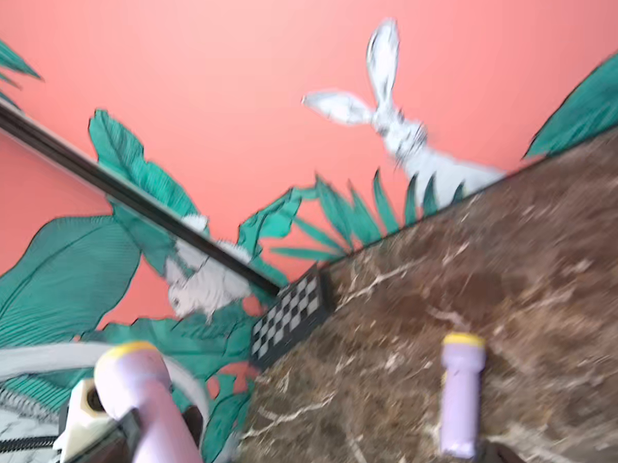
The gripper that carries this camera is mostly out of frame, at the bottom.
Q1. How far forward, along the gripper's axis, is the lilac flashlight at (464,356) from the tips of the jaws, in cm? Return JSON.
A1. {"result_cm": 25.1}

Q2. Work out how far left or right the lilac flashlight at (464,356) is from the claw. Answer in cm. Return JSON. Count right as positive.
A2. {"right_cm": 18.7}

